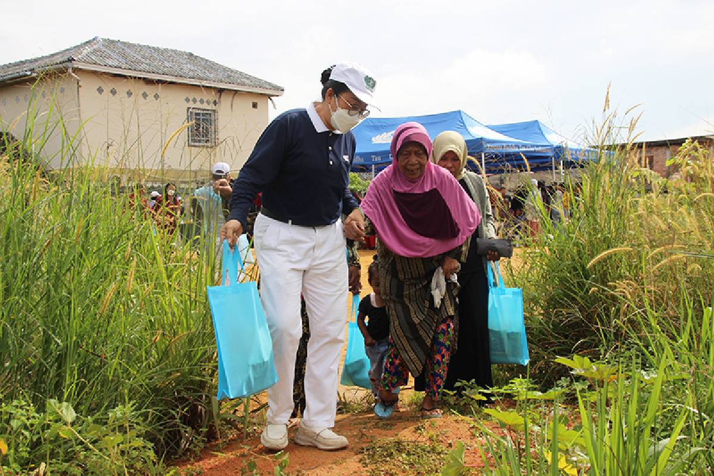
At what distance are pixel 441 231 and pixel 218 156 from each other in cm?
142

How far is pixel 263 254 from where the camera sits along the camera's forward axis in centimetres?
342

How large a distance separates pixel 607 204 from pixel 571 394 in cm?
138

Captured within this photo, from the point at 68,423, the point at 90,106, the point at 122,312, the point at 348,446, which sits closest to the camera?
the point at 68,423

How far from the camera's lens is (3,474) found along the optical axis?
2.21 meters

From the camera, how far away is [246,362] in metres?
3.05

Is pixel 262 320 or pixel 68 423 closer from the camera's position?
pixel 68 423

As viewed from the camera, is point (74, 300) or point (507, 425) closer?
point (507, 425)

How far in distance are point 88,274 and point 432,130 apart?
16173mm

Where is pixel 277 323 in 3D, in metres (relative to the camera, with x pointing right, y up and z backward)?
(-0.40, -0.43, -3.33)

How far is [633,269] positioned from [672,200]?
75cm

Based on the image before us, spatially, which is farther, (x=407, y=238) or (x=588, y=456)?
(x=407, y=238)

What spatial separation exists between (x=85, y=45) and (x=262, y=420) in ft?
67.4

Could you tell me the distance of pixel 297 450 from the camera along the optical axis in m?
3.46

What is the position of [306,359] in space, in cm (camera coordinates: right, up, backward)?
(-28, -67, -373)

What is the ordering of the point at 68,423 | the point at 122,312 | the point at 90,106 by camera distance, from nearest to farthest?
the point at 68,423, the point at 122,312, the point at 90,106

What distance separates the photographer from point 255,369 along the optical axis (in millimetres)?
3092

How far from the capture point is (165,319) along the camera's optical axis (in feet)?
10.8

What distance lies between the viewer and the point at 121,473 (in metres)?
2.61

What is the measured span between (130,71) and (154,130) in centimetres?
1631

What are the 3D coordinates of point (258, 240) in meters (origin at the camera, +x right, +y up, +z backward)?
(-0.51, -0.01, -3.47)

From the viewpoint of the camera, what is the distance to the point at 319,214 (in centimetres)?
345

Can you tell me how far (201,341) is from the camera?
3.36m
